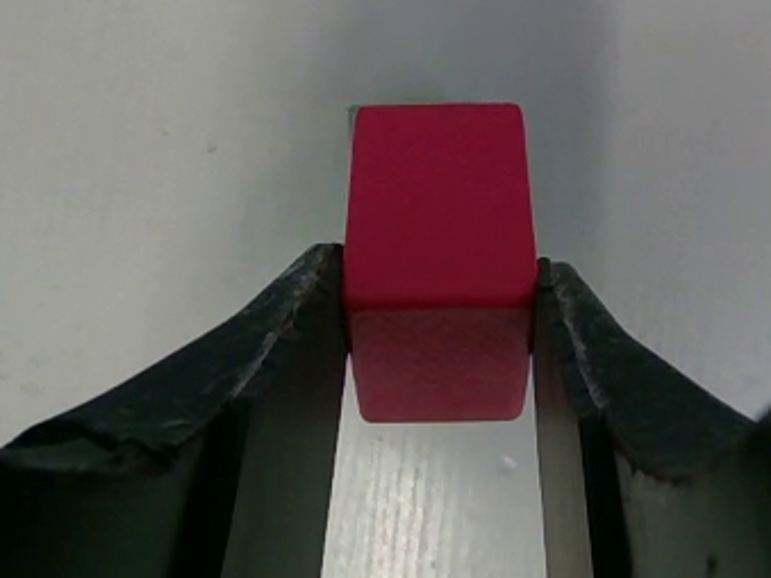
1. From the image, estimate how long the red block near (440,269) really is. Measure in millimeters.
58
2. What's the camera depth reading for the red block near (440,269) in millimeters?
137
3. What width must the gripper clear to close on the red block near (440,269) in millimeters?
30
